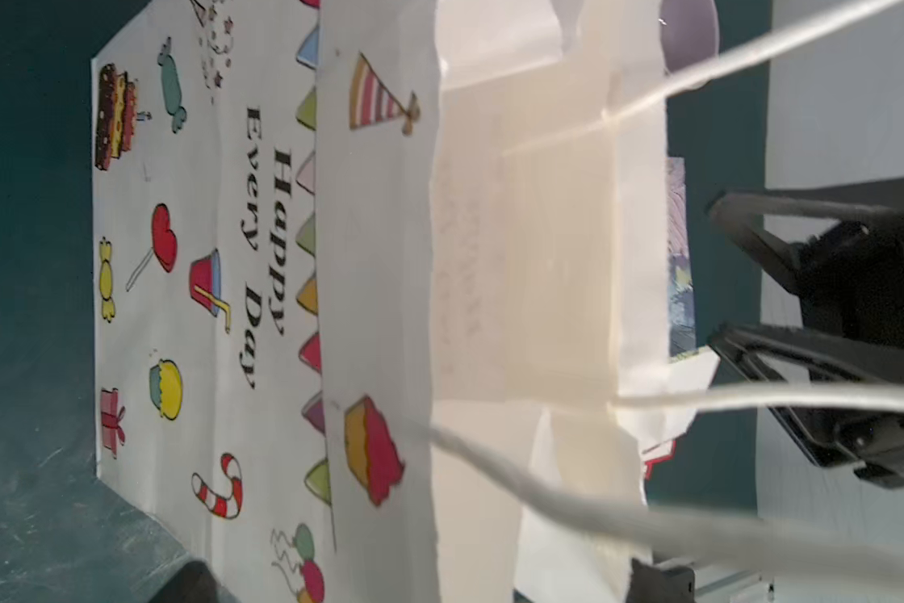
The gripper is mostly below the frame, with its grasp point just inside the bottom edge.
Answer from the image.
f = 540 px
(1) the 3d offset from hand to the bag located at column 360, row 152 in hand frame
Solution: 12 mm to the left, then 61 mm up, then 49 mm forward.
